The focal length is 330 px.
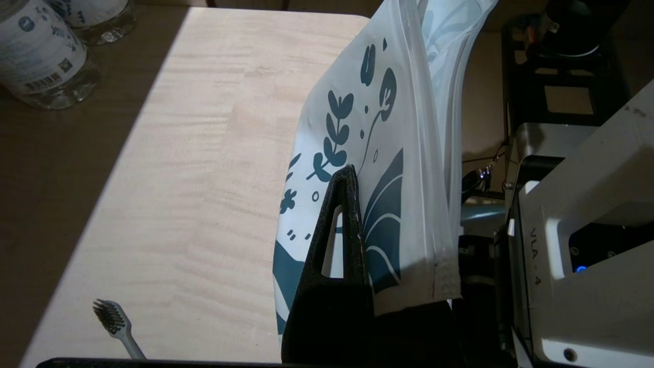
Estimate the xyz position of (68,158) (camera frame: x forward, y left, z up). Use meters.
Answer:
(0.267, 0.213, 0.025)

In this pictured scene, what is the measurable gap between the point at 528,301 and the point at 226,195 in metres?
0.33

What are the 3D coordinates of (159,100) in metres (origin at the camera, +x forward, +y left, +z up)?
(0.291, 0.150, 0.078)

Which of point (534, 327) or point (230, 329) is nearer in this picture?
point (230, 329)

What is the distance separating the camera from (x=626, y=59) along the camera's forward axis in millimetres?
492

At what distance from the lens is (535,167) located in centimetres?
40.7

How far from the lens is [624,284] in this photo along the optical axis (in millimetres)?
227

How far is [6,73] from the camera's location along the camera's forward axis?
249 millimetres

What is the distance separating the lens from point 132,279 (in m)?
0.22

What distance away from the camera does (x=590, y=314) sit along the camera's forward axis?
0.26 metres

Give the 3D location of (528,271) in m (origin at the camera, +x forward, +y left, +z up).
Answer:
(0.364, -0.219, -0.091)

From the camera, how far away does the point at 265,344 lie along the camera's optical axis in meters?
0.20

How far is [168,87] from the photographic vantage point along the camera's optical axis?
0.30 metres

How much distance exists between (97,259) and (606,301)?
0.36 metres

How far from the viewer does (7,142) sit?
27.5 centimetres

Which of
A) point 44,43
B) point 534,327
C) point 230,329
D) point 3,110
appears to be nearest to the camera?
point 230,329

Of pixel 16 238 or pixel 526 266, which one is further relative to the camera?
pixel 526 266

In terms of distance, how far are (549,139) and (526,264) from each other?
16.2cm

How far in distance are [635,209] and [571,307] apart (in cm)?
11.6

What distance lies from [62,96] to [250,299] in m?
0.24

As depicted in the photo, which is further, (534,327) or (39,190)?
(534,327)

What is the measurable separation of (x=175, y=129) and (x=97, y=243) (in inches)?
4.13

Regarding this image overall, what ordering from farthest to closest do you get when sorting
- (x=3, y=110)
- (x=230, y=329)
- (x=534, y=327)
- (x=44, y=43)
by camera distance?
(x=534, y=327)
(x=3, y=110)
(x=44, y=43)
(x=230, y=329)
